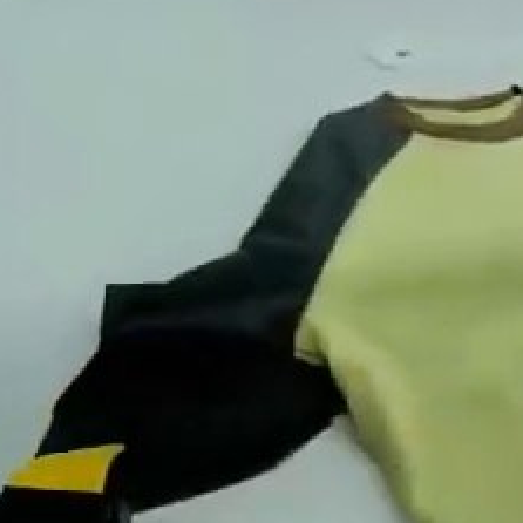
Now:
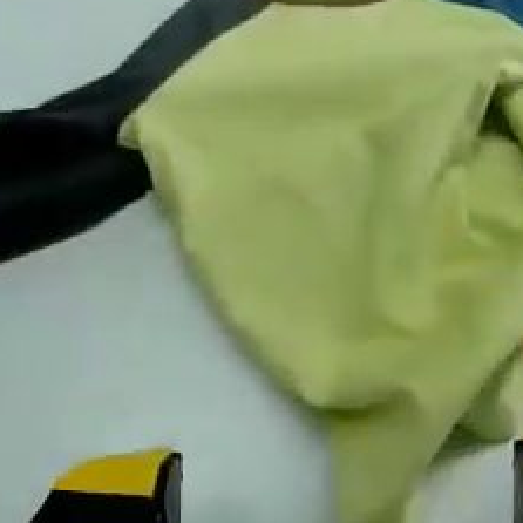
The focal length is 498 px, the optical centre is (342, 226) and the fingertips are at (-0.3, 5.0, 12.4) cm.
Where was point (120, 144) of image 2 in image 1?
[299, 357]
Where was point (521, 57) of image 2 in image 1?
out of view
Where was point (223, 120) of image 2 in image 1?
[408, 312]
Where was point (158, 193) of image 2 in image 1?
[355, 423]
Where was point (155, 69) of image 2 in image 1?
[314, 237]
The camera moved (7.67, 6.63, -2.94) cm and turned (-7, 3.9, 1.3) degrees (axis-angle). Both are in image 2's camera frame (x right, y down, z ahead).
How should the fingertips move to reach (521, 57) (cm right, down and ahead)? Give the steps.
Same point in image 1: out of view, so can't triangulate
Depth ≈ 27.6 cm
Right of the camera ≈ 10.9 cm
Down from the camera ≈ -10.3 cm
From the fingertips = (right, down, depth) - fingertips = (10.9, -10.3, 27.6) - (-0.3, 5.0, 12.4) = (11.2, -15.3, 15.2) cm
Between the fingers? no
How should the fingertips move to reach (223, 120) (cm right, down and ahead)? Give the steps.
Same point in image 1: (408, 312)
Lens distortion: small
With the camera's turn undone = (408, 312) rotated by (7, -3.9, -1.3) degrees = (374, 249)
Shift in x = 374 - 223 = 151 px
Pixels from centre = 374 - 342 = 32 px
Depth = (focal length · move right - pixels from centre · move ahead) / shift = (498 · 7.67 - 32 · (-2.94)) / 151 = (3819.66 - (-94.08)) / 151 = 3913.74 / 151 = 25.9 cm
Right of the camera ≈ -6.4 cm
Down from the camera ≈ -5.7 cm
From the fingertips = (right, down, depth) - fingertips = (-6.4, -5.7, 25.9) - (-0.3, 5.0, 12.4) = (-6.1, -10.7, 13.5) cm
Between the fingers? no
